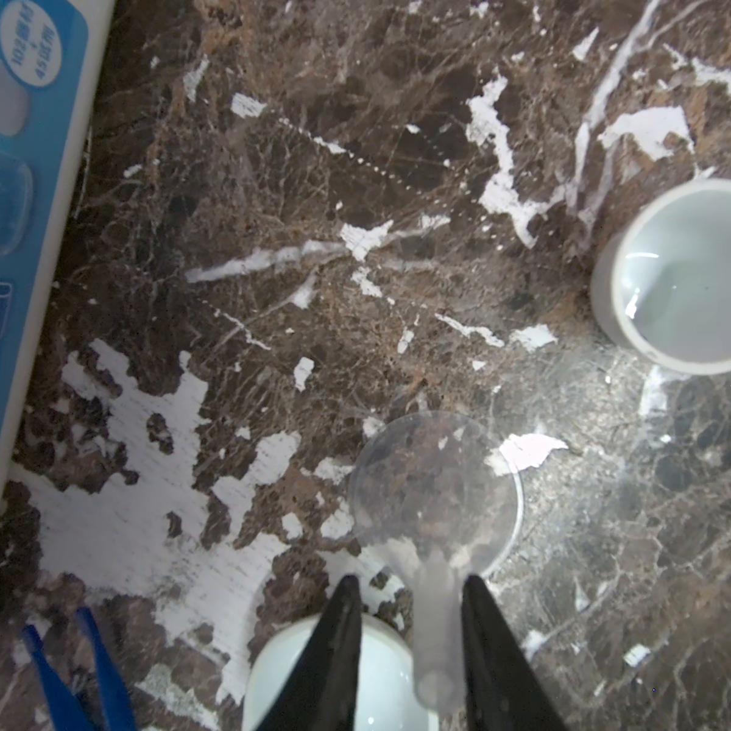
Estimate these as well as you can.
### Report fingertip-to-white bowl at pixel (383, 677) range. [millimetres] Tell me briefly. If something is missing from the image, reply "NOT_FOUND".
Roughly 65 millimeters.

